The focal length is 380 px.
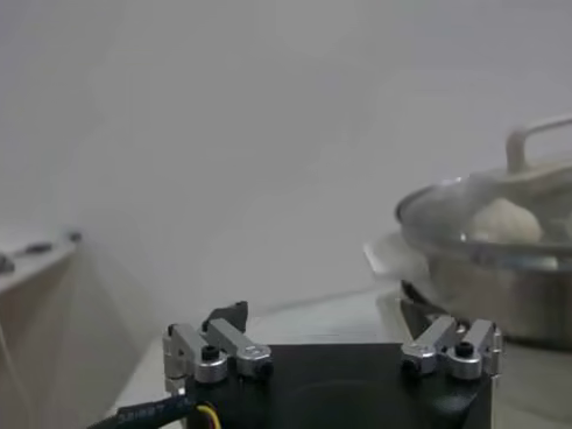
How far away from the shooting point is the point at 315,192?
2.251 ft

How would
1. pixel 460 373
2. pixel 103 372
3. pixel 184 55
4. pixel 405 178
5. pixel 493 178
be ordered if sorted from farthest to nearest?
pixel 103 372
pixel 405 178
pixel 184 55
pixel 493 178
pixel 460 373

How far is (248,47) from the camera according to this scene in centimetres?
63.7

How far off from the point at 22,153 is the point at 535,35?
89.9 centimetres

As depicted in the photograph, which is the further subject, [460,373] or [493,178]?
[493,178]

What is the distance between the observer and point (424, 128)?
0.666m

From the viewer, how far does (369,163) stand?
2.222 ft

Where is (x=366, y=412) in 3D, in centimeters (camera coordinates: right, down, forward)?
(2.7, 6.7, 12.7)

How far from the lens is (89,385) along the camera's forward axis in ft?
2.444

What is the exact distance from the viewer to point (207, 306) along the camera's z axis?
0.722m

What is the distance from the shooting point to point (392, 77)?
2.127ft

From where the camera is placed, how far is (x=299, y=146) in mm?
671

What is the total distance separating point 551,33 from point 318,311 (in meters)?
0.631

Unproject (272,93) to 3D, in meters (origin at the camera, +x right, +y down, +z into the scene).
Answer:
(-0.023, -0.204, 0.653)

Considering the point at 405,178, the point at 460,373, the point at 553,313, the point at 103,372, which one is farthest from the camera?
the point at 103,372

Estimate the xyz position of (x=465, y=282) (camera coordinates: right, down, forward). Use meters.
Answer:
(0.126, 0.048, 0.262)

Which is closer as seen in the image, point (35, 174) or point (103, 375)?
point (35, 174)

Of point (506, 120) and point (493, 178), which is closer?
point (493, 178)

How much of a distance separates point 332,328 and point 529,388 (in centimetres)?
38.1

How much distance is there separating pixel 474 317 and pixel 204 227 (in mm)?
517

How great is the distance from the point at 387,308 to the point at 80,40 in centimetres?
62.8

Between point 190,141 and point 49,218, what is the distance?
11.20 inches

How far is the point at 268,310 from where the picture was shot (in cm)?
72.3
